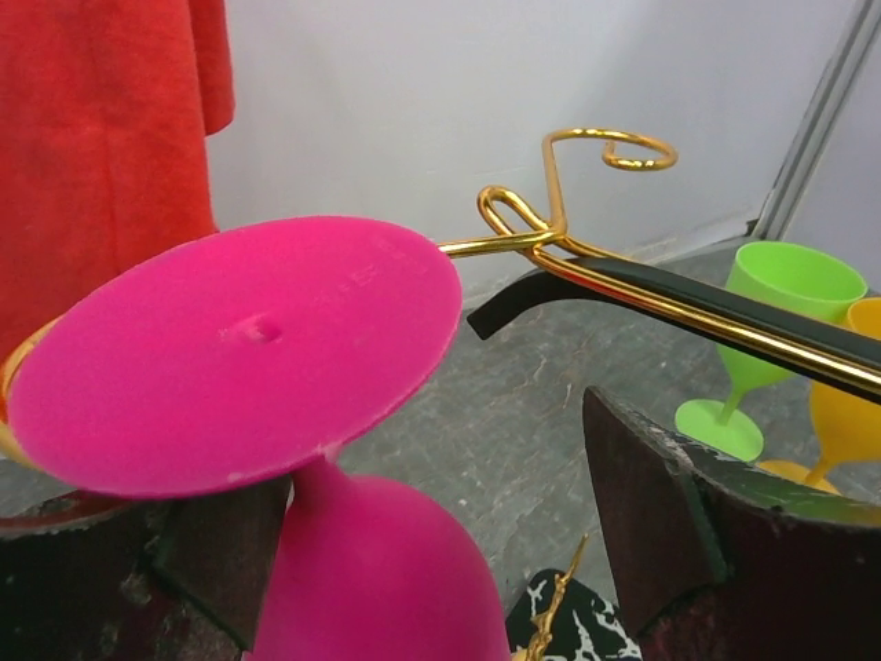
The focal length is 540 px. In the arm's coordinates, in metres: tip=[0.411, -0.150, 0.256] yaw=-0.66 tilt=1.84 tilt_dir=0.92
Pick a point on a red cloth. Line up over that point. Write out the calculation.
Red cloth: at (117, 86)
Going straight down, the gripper lands: below the image
Error right in the image ≈ -0.110 m
Error up in the image ≈ 0.083 m
Image right, in the arm's axes = (cos(yaw), sin(yaw)) = (cos(-0.66), sin(-0.66)) = (0.790, -0.613)
Image up, in the arm's axes = (-sin(yaw), cos(yaw)) = (0.613, 0.790)
Move = error right × image right + error up × image up = -0.110 × (0.790, -0.613) + 0.083 × (0.613, 0.790) = (-0.036, 0.133) m
New position = tip + move = (0.411, -0.150) + (-0.036, 0.133) = (0.375, -0.017) m
Length of the move = √((-0.036)² + 0.133²) = 0.138 m
Lined up to begin with (within 0.02 m)? 0.138 ≥ 0.02, so no
